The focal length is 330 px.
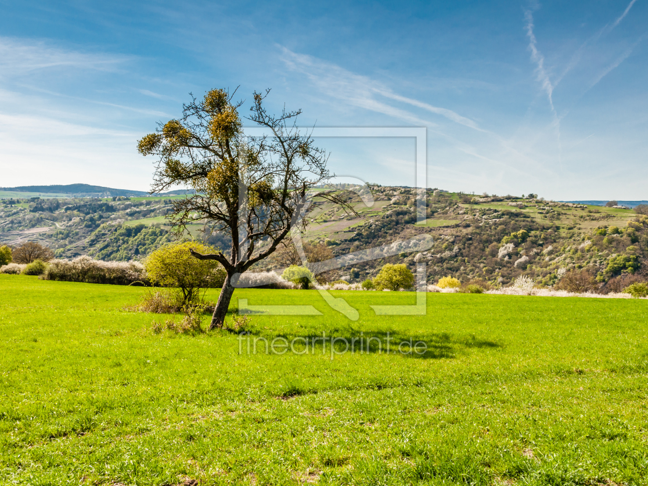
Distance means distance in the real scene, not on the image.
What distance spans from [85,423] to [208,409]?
2.88 m

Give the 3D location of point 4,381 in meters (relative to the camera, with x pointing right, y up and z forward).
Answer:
(-10.13, -4.39, 10.63)

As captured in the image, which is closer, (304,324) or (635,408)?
(635,408)

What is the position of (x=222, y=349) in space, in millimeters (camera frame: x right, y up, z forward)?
(-4767, -5006, 15420)

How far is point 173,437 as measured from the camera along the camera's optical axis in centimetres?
754

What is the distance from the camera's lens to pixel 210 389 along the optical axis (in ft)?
35.4

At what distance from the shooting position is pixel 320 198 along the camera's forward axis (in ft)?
63.7

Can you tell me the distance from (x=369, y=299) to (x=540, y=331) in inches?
748

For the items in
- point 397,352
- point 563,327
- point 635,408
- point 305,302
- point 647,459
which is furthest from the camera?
point 305,302

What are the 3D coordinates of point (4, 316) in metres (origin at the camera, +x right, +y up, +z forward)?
(-20.61, -4.73, 21.63)

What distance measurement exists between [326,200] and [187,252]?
1168 centimetres

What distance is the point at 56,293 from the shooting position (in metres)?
34.5

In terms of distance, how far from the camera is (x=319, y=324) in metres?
21.9

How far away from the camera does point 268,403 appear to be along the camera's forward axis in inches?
391

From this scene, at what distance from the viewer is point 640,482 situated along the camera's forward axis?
5.36m

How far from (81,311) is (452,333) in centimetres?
2603

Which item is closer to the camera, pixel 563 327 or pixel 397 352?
pixel 397 352

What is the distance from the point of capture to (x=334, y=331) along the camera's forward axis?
65.9 ft

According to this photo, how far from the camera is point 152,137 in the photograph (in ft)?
60.2

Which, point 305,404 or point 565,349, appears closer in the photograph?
point 305,404

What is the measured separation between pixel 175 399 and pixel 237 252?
9.82 meters

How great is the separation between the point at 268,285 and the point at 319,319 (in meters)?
34.5

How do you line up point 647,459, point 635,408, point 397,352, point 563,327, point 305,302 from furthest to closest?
point 305,302 > point 563,327 > point 397,352 > point 635,408 > point 647,459
